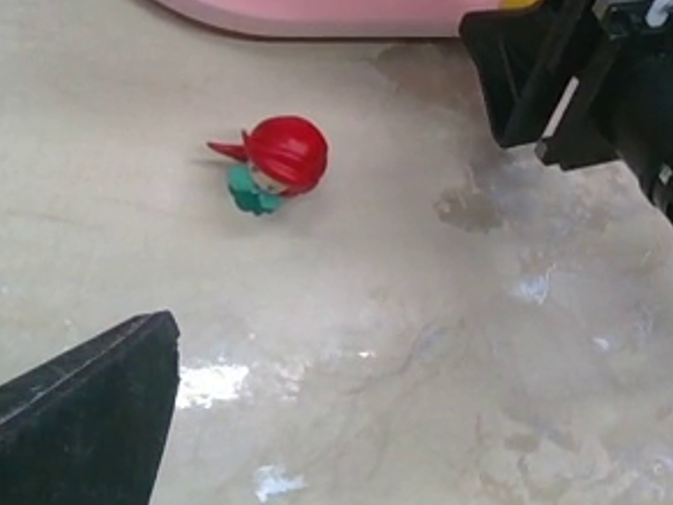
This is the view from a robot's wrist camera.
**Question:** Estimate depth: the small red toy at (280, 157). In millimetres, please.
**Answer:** 373 mm.

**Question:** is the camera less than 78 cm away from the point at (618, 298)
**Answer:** Yes.

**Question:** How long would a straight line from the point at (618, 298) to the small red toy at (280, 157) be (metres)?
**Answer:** 0.207 m.

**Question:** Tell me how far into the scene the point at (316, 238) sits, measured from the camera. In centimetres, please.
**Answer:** 41.7 cm.

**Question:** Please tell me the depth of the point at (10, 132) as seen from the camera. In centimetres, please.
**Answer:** 38.5 cm.

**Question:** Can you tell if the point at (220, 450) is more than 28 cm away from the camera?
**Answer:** Yes.

